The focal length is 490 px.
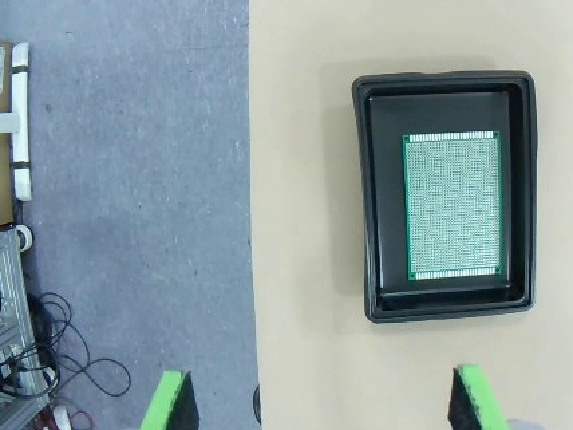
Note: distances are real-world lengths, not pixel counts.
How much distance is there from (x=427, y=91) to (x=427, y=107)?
1.7 centimetres

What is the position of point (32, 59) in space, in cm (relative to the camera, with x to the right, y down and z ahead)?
(-80.0, -48.6, 131.6)

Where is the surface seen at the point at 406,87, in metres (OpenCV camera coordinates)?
(0.088, -0.095, 0.342)

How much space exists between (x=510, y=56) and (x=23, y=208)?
1497 millimetres

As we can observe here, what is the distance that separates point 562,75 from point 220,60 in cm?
103.0

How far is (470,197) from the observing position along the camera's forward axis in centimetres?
37.0

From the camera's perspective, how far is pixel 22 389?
1357 mm

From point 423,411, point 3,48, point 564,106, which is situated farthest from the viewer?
point 3,48

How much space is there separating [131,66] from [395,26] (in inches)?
43.07

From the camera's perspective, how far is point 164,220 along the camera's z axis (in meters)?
1.352

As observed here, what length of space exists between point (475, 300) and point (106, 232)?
1.239 m

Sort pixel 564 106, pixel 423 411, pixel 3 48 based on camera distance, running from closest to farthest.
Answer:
1. pixel 564 106
2. pixel 423 411
3. pixel 3 48

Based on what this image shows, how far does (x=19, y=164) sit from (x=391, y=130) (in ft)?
4.492

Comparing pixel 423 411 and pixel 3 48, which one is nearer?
pixel 423 411

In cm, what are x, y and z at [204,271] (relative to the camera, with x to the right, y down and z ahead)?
(-23.7, 16.0, 136.4)

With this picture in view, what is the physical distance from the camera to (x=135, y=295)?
1414mm

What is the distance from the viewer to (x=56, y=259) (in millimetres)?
1435

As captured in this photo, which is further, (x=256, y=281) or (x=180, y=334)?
(x=180, y=334)

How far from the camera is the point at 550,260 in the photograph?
14.62 inches

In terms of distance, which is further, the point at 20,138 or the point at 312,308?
the point at 20,138

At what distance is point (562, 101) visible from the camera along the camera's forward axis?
1.136ft

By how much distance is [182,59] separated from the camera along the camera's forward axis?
1.254m

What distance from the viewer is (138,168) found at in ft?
4.373
